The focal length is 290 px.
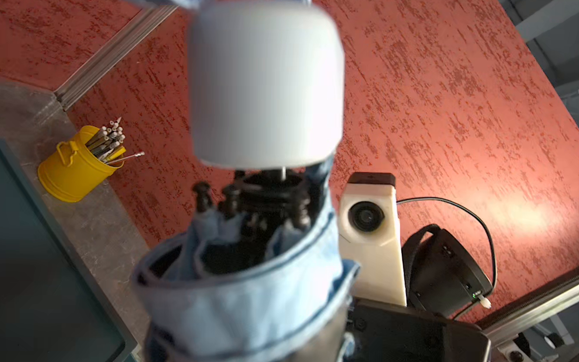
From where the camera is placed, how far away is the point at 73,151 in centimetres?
49.6

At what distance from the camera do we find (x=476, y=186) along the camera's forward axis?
69.5 cm

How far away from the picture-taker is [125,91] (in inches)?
29.21

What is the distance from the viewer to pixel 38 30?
22.20 inches

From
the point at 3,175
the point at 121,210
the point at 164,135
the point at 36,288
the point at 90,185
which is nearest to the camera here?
the point at 36,288

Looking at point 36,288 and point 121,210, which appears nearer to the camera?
point 36,288

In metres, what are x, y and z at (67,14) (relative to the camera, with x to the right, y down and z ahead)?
(-0.454, -0.318, 0.577)

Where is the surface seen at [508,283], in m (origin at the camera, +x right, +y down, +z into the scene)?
(0.498, 0.220, 0.704)

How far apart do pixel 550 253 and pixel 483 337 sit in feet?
2.34

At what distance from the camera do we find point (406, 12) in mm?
682

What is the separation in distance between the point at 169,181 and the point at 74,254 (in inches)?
20.94

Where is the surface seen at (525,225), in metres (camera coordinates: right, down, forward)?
(0.523, 0.095, 0.694)

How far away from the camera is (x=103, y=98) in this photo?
2.451 feet

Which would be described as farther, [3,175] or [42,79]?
[42,79]

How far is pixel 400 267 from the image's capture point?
194 mm

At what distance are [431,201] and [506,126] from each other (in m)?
0.21

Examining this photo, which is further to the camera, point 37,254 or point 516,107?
point 516,107

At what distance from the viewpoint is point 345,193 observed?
0.625 feet

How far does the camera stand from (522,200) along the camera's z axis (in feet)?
2.27

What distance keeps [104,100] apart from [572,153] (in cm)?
110.4

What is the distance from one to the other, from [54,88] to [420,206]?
37.15 inches

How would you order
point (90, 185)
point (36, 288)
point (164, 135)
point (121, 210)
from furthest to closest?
point (164, 135)
point (121, 210)
point (90, 185)
point (36, 288)

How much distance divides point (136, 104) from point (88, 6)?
0.21 metres
